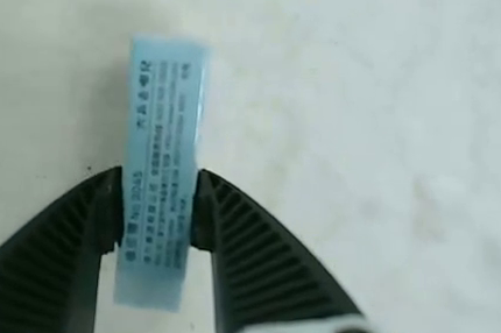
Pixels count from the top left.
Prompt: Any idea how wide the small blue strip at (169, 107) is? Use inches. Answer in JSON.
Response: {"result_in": 0.7}

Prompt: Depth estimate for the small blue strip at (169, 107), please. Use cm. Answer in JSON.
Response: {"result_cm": 11.9}

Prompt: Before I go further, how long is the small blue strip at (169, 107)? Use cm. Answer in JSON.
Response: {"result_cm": 6.7}

